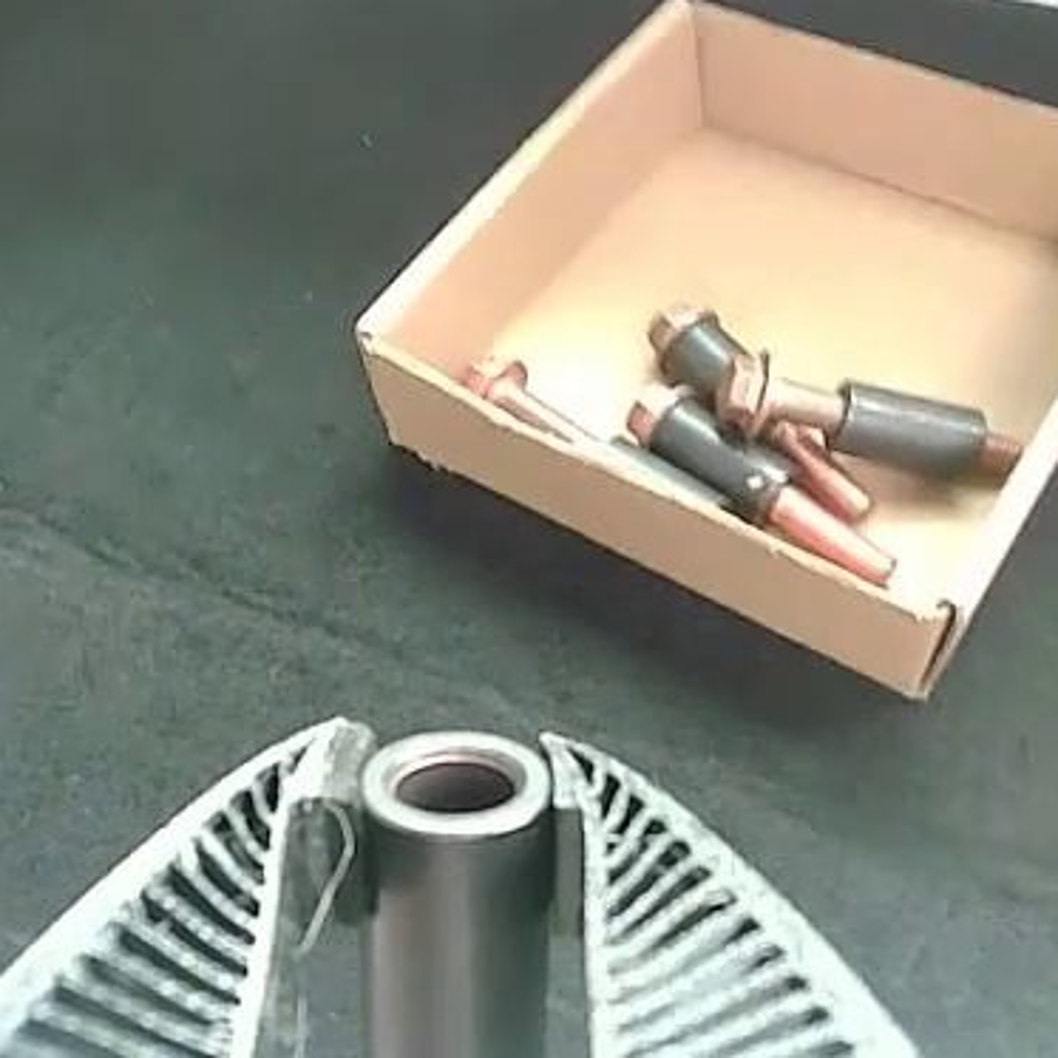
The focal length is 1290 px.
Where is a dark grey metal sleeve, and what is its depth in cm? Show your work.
Position in the image: (452, 951)
Opposite edges: (367, 936), (548, 936)
Apparent size = 548 − 367 = 181 px
Real size ≈ 1.8 cm
Depth = focal length × real size / apparent size = 1290 × 1.8 / 181 = 12.8 cm
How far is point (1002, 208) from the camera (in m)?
0.361
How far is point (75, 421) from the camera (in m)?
0.394
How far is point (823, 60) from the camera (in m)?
0.365
